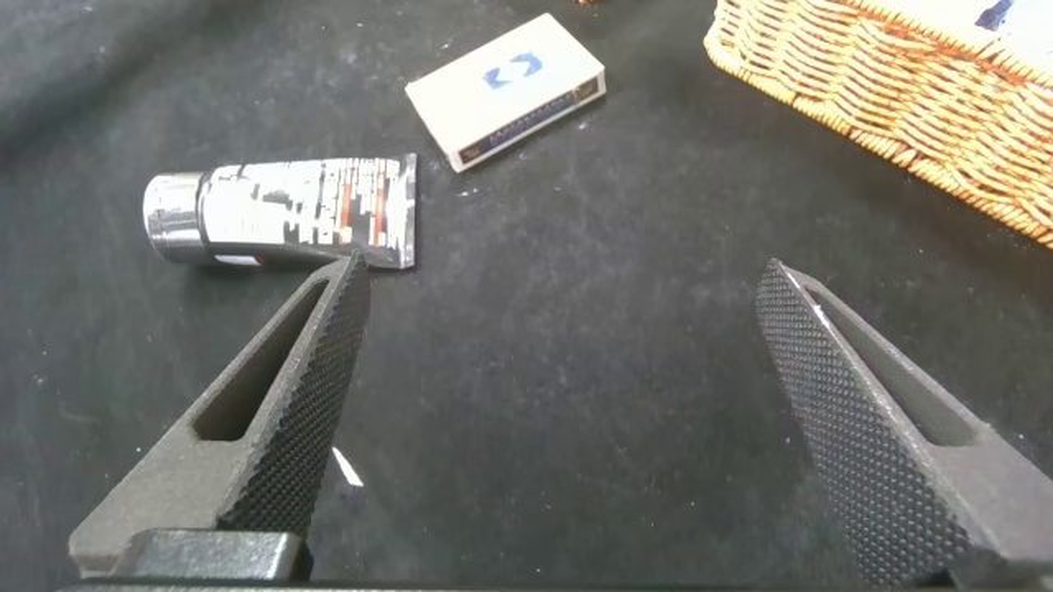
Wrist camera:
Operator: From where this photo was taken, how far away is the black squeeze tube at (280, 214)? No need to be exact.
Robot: 26 cm
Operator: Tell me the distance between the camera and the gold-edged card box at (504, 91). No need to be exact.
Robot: 29 cm
